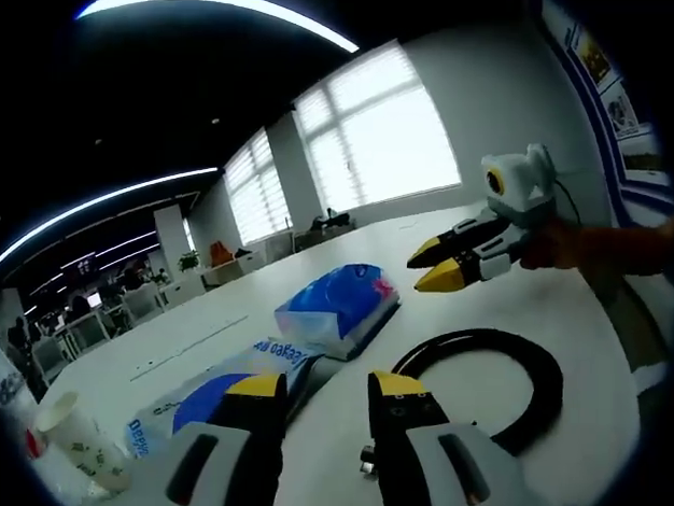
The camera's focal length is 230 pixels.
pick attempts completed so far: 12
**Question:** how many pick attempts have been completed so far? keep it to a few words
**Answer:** 12 pick attempts

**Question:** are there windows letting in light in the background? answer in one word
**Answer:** yes

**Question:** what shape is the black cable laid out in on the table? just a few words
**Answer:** a round loop

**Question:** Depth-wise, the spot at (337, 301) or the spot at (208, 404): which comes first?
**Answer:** the spot at (208, 404)

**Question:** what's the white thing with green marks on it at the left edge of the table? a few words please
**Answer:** a paper cup

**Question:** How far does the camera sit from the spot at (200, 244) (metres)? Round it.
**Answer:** It's roughly 5.1 m from the lens.

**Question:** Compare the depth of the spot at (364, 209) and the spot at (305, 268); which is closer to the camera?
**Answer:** That's the spot at (305, 268).

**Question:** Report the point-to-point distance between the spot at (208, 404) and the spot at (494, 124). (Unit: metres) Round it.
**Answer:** About 2.4 m.

